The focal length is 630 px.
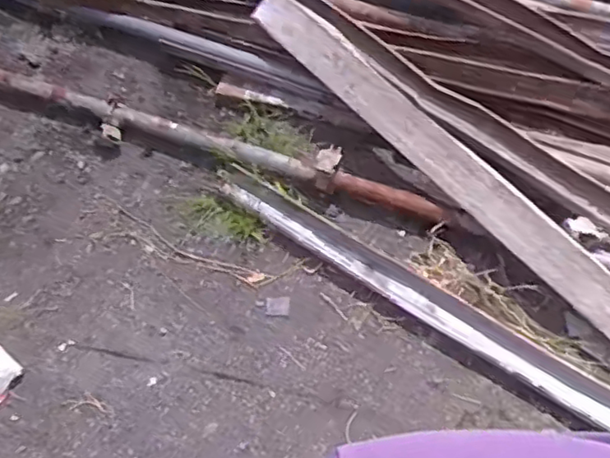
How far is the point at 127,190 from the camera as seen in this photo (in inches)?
61.53

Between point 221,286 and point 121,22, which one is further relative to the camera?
point 121,22

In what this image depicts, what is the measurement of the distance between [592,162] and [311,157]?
654 mm

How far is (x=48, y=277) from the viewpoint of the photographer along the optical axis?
146.5cm

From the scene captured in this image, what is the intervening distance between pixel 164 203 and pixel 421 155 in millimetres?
624

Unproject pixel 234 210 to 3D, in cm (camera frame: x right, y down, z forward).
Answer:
(-17.0, -4.3, 152.5)

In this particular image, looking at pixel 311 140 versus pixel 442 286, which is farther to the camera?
pixel 311 140

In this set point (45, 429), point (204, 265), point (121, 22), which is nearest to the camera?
point (45, 429)

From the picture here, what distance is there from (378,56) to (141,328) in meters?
0.859

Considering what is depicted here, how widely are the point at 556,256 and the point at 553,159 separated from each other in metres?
0.281

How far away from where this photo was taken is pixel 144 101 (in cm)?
174.0

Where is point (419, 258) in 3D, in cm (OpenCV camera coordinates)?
(26.6, 6.9, 146.6)

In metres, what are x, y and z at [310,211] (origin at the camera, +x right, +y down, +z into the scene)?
(0.013, -0.041, 1.517)

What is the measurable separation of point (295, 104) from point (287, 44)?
0.148m

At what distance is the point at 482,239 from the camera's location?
1463 mm

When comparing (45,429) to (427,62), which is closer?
(45,429)

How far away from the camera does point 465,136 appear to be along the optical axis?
1537mm

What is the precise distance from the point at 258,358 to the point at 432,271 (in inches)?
17.42

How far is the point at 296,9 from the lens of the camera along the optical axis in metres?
1.578

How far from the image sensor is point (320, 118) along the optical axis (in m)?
1.630

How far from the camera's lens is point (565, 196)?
147.1cm

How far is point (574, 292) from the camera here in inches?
53.45

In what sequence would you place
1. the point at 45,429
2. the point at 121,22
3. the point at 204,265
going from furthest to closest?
1. the point at 121,22
2. the point at 204,265
3. the point at 45,429
